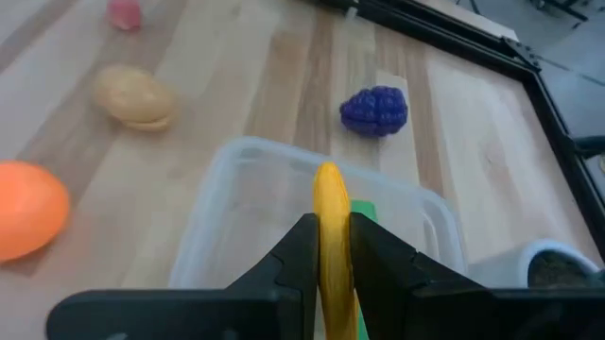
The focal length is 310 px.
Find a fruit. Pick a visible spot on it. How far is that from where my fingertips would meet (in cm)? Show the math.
Where the fingertips would meet: pixel (333, 223), depth ≈ 10.9 cm
Fruit: pixel (34, 196), depth ≈ 15.2 cm
Ahead = object depth − fingertip depth = 15.2 − 10.9 = 4.3 cm
Right of the fingertips ≈ -14.6 cm
Down from the fingertips ≈ -0.6 cm
Distance = √(ahead² + right² + down²) = √(4.3² + (-14.6)² + (-0.6)²) = 15.2 cm
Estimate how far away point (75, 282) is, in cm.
17.3
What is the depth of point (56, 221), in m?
0.161
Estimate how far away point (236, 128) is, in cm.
26.6
